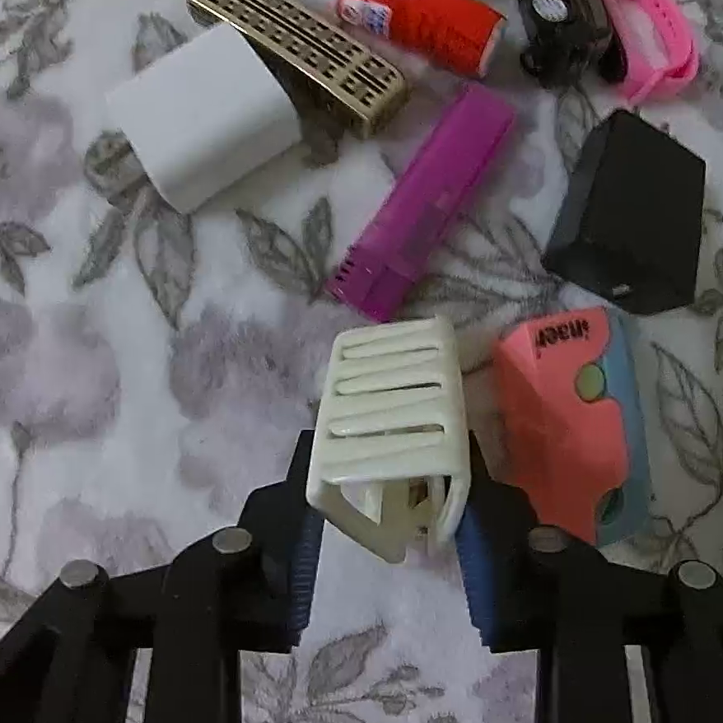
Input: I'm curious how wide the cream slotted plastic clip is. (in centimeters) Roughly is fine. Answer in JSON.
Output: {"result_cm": 3}
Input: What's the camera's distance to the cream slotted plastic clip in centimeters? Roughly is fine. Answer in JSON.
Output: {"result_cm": 10}
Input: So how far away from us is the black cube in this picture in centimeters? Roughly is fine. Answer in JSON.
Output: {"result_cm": 12}
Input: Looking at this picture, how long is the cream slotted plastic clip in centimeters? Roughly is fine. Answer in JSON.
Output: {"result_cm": 6}
